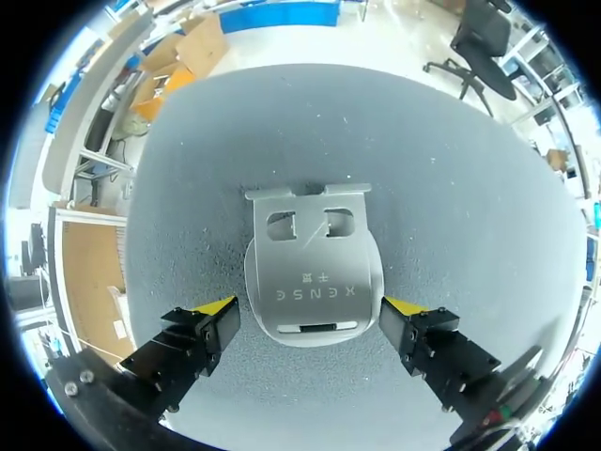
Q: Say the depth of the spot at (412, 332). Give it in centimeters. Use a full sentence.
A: Along the camera's viewing axis, the spot at (412, 332) is 6.5 centimeters out.
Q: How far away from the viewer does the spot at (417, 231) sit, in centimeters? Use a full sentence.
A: The distance between the lens and the spot at (417, 231) is 12.0 centimeters.
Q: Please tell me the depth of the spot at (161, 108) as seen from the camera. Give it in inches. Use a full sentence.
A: The spot at (161, 108) is at a depth of 5.1 inches.
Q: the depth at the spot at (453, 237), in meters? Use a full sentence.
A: From the lens, the spot at (453, 237) is about 0.119 meters away.
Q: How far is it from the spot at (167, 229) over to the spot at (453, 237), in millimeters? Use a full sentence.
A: Between the spot at (167, 229) and the spot at (453, 237), the distance is 216 millimeters.
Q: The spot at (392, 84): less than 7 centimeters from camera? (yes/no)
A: no
